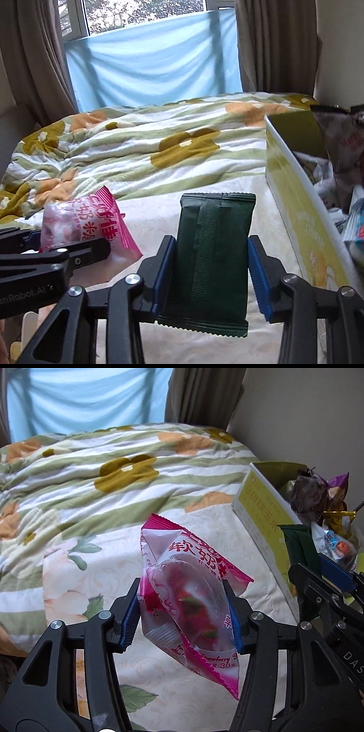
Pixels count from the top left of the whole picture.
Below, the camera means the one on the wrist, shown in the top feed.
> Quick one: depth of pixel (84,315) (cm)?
6.2 cm
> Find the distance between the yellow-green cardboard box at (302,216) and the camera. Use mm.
176 mm
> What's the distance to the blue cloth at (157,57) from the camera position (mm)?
1213 mm
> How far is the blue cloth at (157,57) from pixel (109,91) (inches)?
17.2 in
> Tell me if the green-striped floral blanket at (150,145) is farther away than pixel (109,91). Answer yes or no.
no
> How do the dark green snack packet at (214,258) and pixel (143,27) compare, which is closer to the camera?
the dark green snack packet at (214,258)
